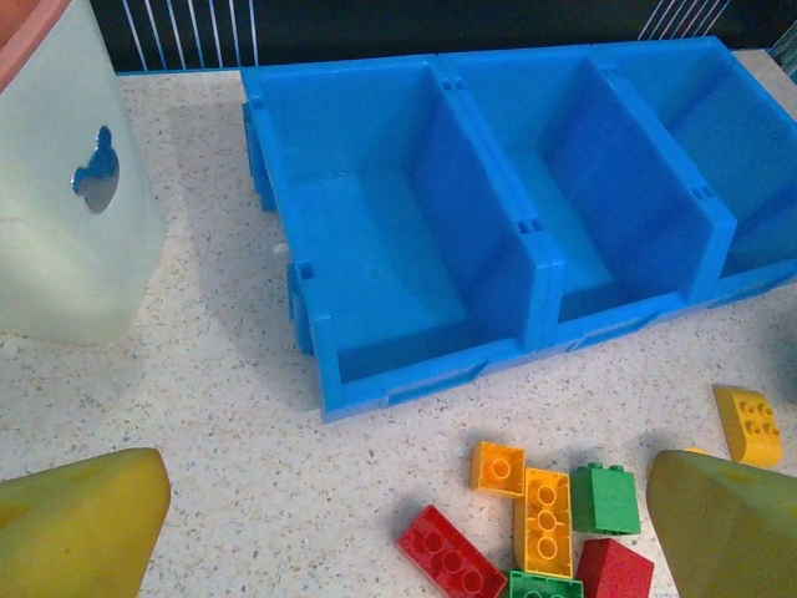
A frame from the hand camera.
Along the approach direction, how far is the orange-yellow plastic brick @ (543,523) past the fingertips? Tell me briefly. Around 15.2 cm forward.
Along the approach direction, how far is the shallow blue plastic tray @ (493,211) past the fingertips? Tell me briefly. Around 25.5 cm forward.
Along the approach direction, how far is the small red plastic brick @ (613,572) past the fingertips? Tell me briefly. Around 12.3 cm forward.
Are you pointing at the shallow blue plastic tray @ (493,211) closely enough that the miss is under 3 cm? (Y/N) N
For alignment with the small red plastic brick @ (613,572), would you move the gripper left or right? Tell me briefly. Right, that's it.
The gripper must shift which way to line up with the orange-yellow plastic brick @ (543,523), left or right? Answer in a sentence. For the orange-yellow plastic brick @ (543,523), it's right.
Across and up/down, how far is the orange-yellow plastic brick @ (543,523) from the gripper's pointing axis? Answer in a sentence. Move the gripper 9.3 cm right and 20.7 cm down.
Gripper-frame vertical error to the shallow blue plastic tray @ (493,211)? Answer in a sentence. In the tool frame, the vertical correction needed to align with the shallow blue plastic tray @ (493,211) is 2.5 cm down.
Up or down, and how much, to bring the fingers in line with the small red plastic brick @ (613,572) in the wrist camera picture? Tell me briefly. Target offset 21.4 cm down.
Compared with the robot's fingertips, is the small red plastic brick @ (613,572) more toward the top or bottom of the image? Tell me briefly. The small red plastic brick @ (613,572) is closer to the bottom edge than the robot's fingertips.
